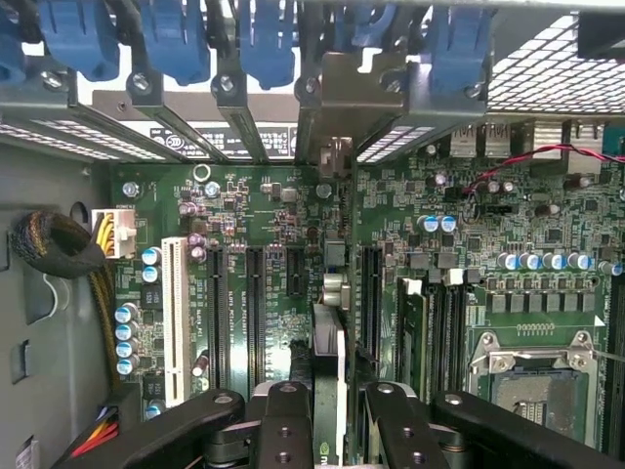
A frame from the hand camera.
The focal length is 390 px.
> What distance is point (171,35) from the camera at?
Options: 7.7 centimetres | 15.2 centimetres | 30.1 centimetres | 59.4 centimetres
7.7 centimetres
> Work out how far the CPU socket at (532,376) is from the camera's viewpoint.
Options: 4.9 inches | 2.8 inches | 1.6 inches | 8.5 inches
8.5 inches
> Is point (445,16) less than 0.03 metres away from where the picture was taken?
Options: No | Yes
No
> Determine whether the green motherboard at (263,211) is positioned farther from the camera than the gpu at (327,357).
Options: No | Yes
Yes
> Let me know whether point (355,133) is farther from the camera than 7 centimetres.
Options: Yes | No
Yes
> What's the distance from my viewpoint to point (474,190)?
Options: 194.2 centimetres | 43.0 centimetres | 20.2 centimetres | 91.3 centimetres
20.2 centimetres
